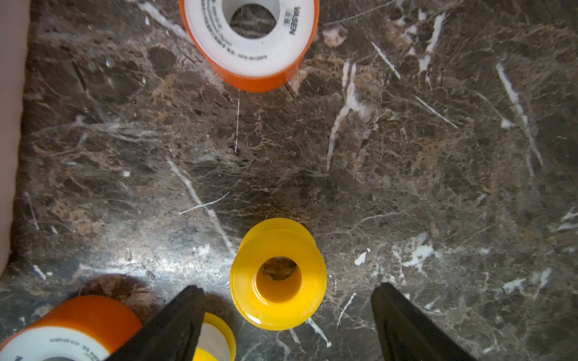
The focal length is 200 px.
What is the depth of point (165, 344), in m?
0.07
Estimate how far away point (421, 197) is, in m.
0.15
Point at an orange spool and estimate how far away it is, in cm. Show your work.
Position in the image: (250, 41)
Opposite edges: (196, 46), (309, 46)
Size in the image = 309 − 196 = 113 px
Real size ≈ 6.0 cm
Distance = focal length × real size ÷ size in the image = 200 × 6.0 ÷ 113 = 10.6 cm
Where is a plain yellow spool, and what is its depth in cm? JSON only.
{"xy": [278, 274], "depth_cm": 14.7}
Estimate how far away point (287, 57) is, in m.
0.11
